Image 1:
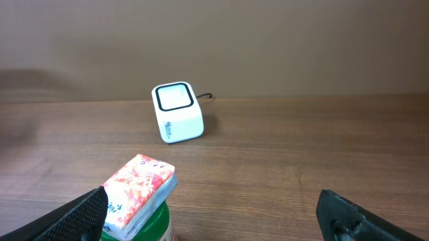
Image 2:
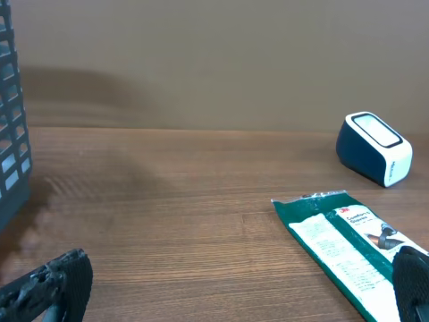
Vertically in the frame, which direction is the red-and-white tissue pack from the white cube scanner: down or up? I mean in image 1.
down
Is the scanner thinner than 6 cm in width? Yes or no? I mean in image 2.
no
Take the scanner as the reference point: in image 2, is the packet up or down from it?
down
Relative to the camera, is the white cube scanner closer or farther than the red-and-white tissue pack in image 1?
farther
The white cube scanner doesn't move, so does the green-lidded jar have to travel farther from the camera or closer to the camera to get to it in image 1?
farther
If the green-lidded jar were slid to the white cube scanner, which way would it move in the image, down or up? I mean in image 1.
up
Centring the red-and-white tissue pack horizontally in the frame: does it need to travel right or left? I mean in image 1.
right
